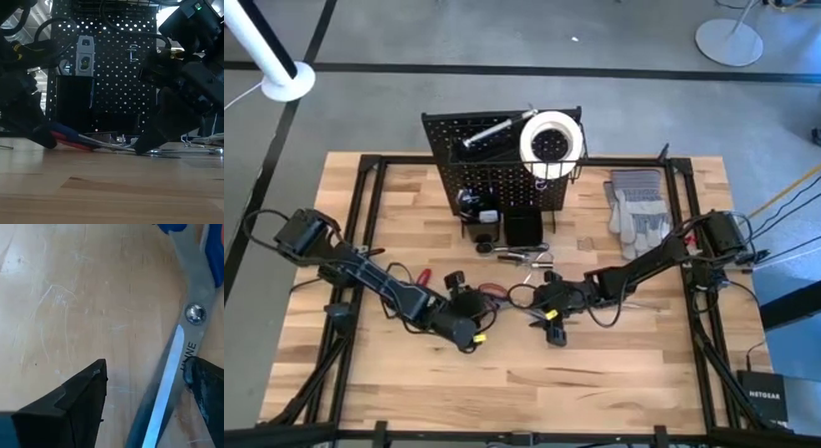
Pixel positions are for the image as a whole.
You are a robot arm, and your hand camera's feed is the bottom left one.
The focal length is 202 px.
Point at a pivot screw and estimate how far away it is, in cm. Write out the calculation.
Location: (195, 314)
Endpoints: (185, 310), (205, 317)
Size in pixels = sqrt((205 - 185)**2 + (317 - 310)**2) = 21 px
Actual size ~ 1.1 cm
Distance = focal length * actual size / size in pixels = 202 * 1.1 / 21 = 10.6 cm
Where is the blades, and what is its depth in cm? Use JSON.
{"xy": [175, 367], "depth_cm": 9.9}
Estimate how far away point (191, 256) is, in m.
0.10
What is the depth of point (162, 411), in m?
0.09
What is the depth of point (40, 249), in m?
0.15
